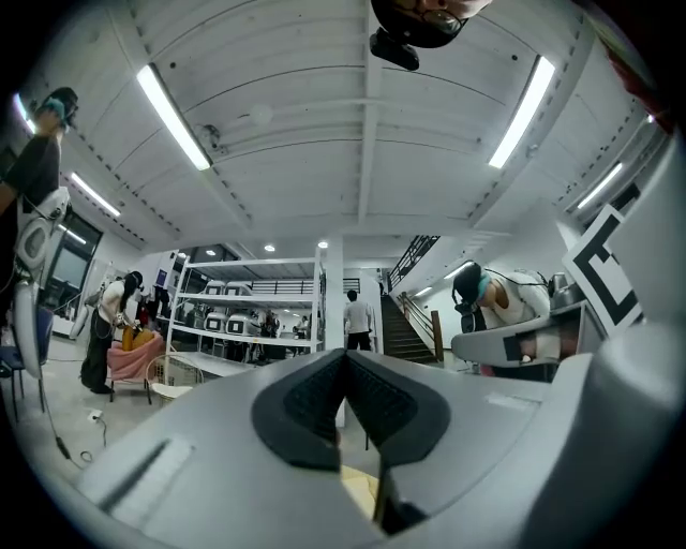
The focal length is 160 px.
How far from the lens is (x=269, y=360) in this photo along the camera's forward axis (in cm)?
203.4

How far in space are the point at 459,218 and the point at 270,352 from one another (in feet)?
12.964

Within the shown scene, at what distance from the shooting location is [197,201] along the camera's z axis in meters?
2.018

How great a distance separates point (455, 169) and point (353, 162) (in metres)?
1.380

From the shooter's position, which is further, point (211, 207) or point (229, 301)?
point (211, 207)

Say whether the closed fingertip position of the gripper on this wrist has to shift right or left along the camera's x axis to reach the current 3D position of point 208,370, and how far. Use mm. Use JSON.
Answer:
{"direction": "left", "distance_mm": 1469}

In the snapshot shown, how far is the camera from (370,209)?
250.8cm

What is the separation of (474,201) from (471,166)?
0.779m

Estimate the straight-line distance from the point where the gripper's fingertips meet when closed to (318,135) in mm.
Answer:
1997

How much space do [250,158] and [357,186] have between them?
1445 millimetres

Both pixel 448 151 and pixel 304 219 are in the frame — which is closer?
pixel 448 151

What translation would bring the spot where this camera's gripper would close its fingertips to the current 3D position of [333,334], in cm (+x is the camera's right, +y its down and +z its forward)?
(-10.5, 75.5, 180.7)

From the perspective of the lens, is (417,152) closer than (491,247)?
Yes

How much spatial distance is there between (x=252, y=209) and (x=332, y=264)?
1.660 meters

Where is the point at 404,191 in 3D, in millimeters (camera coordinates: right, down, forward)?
(923, -1144, 2136)

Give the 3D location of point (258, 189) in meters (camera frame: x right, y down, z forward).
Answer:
(-1.199, -1.161, 2.042)

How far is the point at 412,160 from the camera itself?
1.658m

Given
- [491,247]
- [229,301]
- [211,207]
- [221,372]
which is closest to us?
[221,372]

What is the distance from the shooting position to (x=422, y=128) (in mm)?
1270

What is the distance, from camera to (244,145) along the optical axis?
140.0 centimetres

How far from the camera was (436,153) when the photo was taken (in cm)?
152.7

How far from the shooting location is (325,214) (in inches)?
104.66

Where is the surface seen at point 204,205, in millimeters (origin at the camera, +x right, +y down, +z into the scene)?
(-2343, -1091, 2140)

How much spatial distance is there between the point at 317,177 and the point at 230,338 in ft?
7.290

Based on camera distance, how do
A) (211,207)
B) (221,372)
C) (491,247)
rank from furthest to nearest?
1. (491,247)
2. (211,207)
3. (221,372)

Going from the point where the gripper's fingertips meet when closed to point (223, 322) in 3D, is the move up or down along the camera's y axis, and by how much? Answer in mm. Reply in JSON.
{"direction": "down", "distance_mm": 625}

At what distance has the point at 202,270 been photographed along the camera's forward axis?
1953 mm
